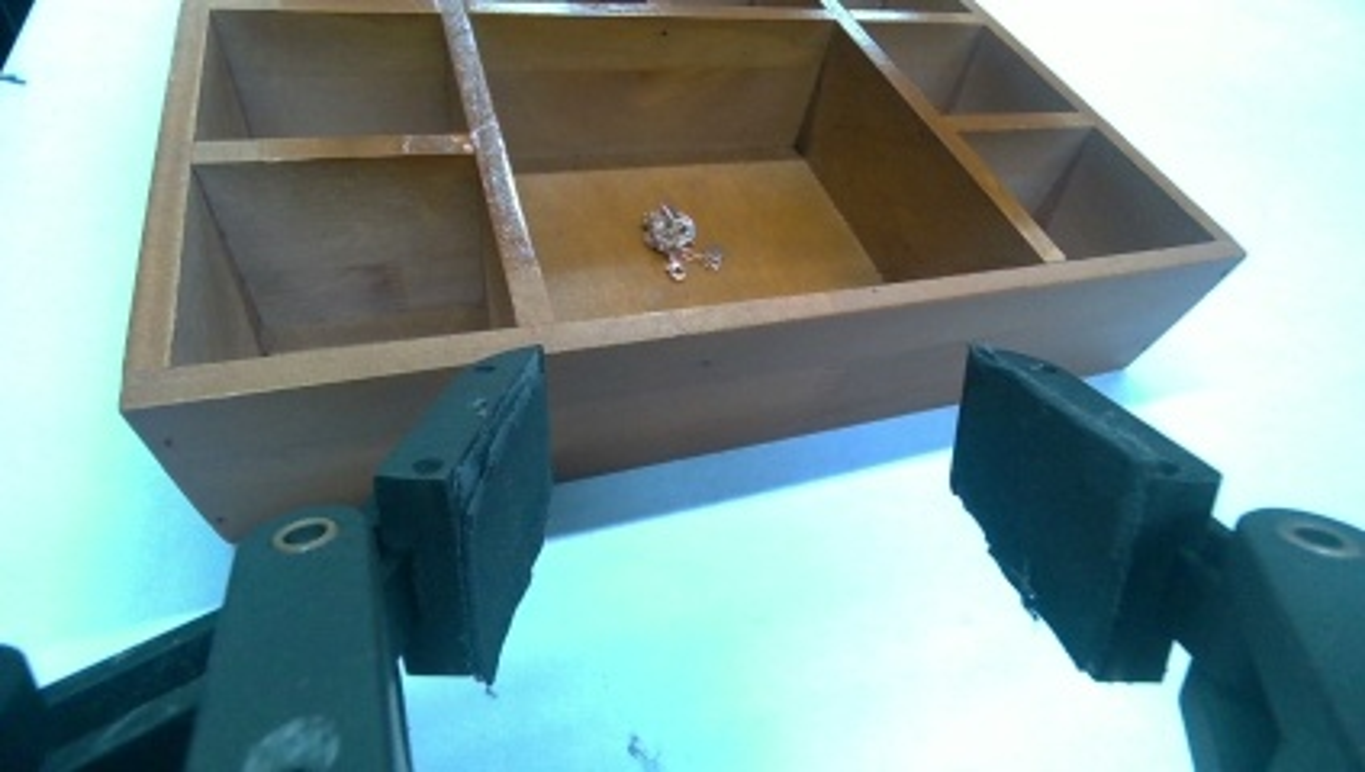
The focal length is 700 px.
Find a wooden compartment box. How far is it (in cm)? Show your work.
Pixel: (423, 152)
Endpoints: (143, 268), (1228, 268)
Apparent size = 1228 - 143 = 1085 px
Real size ≈ 25.5 cm
Depth = focal length * real size / apparent size = 700 * 25.5 / 1085 = 16.5 cm
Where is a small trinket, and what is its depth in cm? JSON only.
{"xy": [671, 229], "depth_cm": 21.9}
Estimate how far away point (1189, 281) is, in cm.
18.9
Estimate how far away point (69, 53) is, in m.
0.240
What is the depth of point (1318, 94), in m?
0.407
